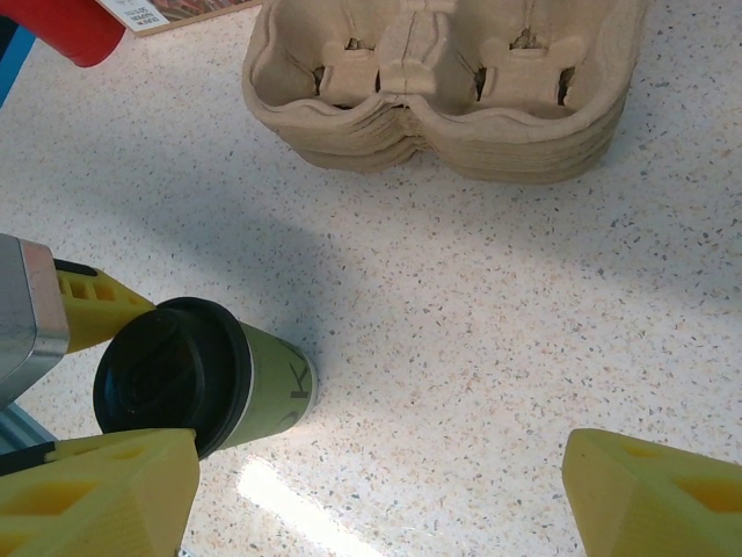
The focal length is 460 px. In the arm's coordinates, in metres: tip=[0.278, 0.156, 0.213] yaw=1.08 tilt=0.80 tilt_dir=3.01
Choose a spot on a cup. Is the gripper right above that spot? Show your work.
Cup: pixel (267, 389)
Going straight down, the gripper lands at: (492, 425)
Error right in the image: about -0.107 m
Error up in the image: about 0.021 m
Image right, in the arm's axes = (cos(yaw), sin(yaw)) = (cos(1.08), sin(1.08)) = (0.471, 0.882)
Image up, in the arm's axes = (-sin(yaw), cos(yaw)) = (-0.882, 0.471)
Move = error right * image right + error up * image up = -0.107 * (0.471, 0.882) + 0.021 * (-0.882, 0.471) = (-0.069, -0.084) m
Goal = tip + move = (0.278, 0.156) + (-0.069, -0.084) = (0.209, 0.072) m
Length of the move = sqrt((-0.069)^2 + (-0.084)^2) = 0.109 m
Lined up (within 0.02 m)? 0.109 >= 0.02, so no
